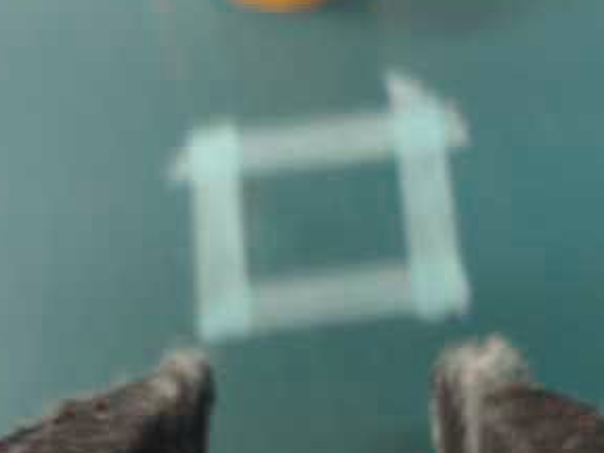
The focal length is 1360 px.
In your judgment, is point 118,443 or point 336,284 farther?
point 336,284

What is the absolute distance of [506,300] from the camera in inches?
12.90

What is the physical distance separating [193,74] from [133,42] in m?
0.021

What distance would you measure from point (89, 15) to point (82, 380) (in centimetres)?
11.2

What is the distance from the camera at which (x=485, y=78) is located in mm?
361

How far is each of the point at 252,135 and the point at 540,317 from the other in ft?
0.297

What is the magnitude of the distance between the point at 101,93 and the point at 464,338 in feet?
0.399

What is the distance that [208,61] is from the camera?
374mm

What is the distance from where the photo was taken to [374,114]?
1.179 feet

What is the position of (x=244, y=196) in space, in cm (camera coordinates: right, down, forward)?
(-1.5, -0.8, 35.1)

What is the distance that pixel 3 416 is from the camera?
1.072ft

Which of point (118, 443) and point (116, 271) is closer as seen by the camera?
point (118, 443)

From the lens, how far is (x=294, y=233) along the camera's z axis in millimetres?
344

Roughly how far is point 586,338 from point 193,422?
7.53 inches

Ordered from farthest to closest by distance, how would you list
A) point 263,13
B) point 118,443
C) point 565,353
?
point 263,13, point 565,353, point 118,443

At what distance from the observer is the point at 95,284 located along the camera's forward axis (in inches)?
13.48

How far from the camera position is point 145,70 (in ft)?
1.229

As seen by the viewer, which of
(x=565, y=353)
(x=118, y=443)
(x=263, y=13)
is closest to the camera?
(x=118, y=443)

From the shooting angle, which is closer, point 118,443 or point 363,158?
point 118,443

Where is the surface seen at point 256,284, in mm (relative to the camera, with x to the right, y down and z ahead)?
(-11, 14, 338)

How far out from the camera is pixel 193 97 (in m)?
0.368

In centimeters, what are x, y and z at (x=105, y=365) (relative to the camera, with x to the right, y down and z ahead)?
(-4.8, 3.4, 33.0)

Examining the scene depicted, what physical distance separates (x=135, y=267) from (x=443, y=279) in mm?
77
